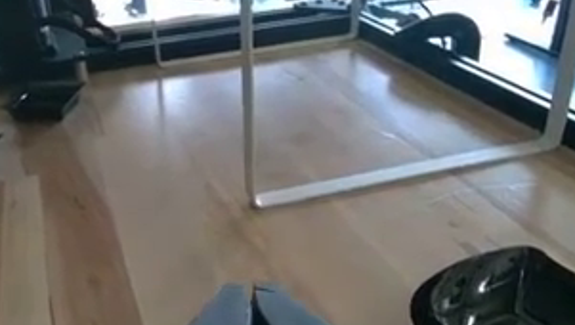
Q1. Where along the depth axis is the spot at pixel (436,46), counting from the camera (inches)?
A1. approximately 24.5 inches

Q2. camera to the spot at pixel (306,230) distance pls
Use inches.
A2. approximately 14.6 inches

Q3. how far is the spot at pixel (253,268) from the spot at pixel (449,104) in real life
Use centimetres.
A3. approximately 28.0 centimetres

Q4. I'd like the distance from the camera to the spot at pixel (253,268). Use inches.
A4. approximately 13.2 inches

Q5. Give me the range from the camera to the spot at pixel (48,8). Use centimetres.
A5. approximately 62.3 centimetres

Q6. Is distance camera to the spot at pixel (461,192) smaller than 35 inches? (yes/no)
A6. yes

